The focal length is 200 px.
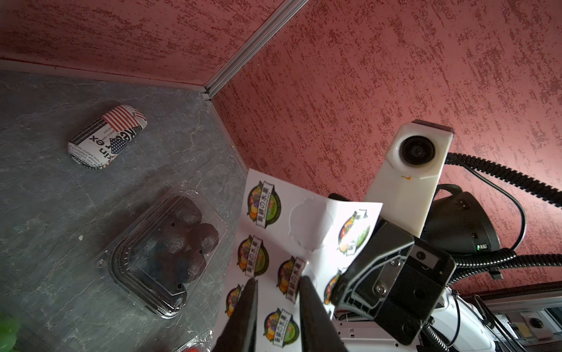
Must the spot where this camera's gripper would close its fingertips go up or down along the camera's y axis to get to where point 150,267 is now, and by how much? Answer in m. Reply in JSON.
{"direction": "down", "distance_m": 0.082}

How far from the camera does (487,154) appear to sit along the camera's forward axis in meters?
0.520

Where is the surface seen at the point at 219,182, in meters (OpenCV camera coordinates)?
(-0.181, 0.024, 0.596)

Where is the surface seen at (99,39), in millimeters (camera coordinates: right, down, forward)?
(-351, -247, 386)

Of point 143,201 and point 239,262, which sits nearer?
point 239,262

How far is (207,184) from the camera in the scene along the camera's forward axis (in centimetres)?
56.0

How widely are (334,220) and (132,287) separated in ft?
1.106

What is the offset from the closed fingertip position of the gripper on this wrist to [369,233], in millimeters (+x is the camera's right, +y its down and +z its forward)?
(48, -21, 9)

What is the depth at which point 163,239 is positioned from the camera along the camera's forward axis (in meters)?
0.337

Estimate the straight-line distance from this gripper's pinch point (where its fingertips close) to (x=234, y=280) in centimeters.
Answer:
2.9

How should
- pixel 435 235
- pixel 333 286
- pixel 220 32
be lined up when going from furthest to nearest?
pixel 220 32
pixel 435 235
pixel 333 286

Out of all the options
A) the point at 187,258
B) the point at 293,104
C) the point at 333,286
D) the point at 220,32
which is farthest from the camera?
the point at 293,104

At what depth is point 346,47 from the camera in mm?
579

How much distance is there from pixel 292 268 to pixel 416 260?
12.1cm

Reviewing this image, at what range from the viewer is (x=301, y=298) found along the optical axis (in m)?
0.079

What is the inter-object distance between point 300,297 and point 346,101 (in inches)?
24.71

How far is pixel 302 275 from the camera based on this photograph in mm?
86

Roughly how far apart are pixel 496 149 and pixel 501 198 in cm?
13.1

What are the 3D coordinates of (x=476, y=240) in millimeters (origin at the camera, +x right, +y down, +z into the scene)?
(184, 58, 184)

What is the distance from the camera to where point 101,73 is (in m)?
0.436

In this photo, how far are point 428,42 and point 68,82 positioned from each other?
81.7 centimetres

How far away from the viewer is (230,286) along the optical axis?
111 mm

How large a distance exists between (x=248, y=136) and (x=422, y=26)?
59.8 centimetres

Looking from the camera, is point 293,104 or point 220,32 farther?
point 293,104

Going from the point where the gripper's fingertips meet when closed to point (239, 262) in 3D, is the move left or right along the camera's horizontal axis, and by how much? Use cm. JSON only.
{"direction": "left", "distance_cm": 2.2}

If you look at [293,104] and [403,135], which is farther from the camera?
[293,104]

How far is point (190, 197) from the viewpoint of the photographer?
417 mm
